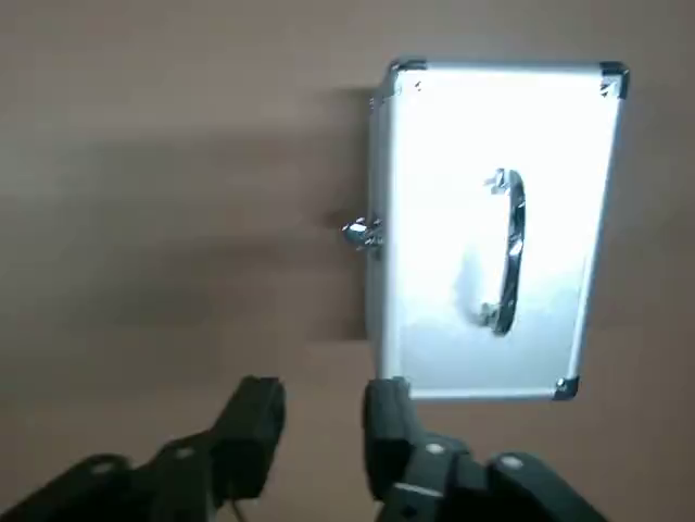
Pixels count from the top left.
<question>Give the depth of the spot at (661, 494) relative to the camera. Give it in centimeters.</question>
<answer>55 centimeters</answer>
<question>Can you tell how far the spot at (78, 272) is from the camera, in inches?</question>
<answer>17 inches</answer>
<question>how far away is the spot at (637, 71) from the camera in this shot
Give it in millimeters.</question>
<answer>412 millimeters</answer>
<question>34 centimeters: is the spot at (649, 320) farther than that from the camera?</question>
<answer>yes</answer>
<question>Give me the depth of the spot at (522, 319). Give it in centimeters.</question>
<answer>32 centimeters</answer>
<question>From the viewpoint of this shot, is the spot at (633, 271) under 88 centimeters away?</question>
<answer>yes</answer>
